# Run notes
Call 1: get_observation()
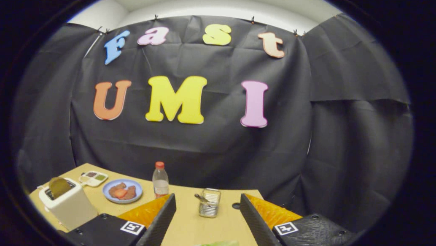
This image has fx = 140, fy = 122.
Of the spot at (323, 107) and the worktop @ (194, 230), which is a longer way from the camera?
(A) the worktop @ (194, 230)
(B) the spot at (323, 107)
B
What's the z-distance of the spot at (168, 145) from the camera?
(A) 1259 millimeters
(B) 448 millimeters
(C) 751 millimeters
C
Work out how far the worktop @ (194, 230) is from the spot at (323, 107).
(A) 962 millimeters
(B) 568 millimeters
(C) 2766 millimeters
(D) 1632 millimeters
A
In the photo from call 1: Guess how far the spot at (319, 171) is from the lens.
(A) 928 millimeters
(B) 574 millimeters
B
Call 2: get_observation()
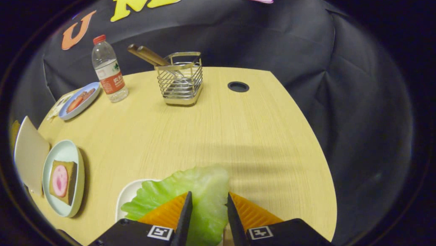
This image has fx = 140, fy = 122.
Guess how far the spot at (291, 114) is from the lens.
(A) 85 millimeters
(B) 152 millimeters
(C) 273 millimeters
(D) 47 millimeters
C
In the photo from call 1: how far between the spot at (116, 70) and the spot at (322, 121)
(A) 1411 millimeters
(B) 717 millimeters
A
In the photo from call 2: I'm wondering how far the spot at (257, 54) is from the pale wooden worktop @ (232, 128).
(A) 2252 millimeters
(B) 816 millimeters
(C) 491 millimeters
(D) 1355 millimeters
C
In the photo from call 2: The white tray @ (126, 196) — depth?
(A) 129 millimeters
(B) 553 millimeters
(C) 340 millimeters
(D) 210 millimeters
A
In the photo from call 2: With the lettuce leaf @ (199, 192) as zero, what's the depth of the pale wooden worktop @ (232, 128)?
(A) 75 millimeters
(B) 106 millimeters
B
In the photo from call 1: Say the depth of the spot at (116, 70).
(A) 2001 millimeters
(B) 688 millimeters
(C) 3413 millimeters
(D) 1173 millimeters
B
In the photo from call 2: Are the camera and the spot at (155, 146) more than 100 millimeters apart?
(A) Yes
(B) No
A
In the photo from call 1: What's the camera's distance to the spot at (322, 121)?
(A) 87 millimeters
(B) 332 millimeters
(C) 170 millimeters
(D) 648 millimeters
D
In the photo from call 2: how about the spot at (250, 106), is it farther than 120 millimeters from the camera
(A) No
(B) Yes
B
